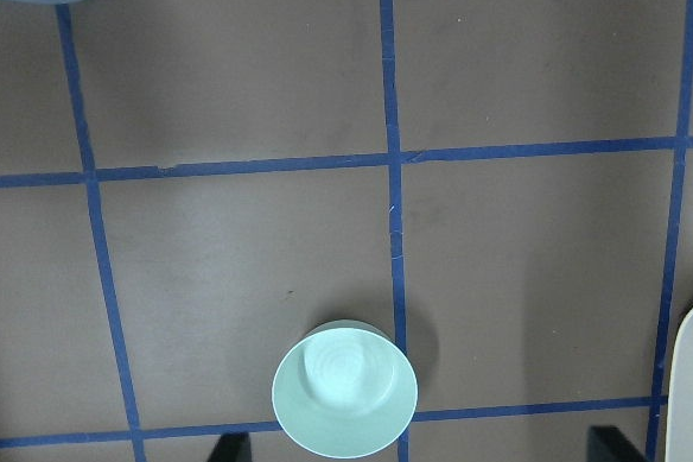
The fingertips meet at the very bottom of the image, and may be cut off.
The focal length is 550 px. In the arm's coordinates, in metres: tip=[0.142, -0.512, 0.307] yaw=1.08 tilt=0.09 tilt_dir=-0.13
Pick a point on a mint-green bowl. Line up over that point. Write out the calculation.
Mint-green bowl: at (344, 387)
Spot straight below the gripper: (378, 239)
Gap right in the image ~ -0.033 m
Gap up in the image ~ -0.136 m
Image right, in the arm's axes = (cos(yaw), sin(yaw)) = (cos(1.08), sin(1.08)) = (0.471, 0.882)
Image up, in the arm's axes = (-sin(yaw), cos(yaw)) = (-0.882, 0.471)
Move = gap right * image right + gap up * image up = -0.033 * (0.471, 0.882) + (-0.136) * (-0.882, 0.471) = (0.104, -0.093) m
Goal = tip + move = (0.142, -0.512) + (0.104, -0.093) = (0.246, -0.605) m
Length of the move = sqrt(0.104**2 + (-0.093)**2) = 0.140 m
Already lined up (within 0.02 m)? 0.140 >= 0.02, so no
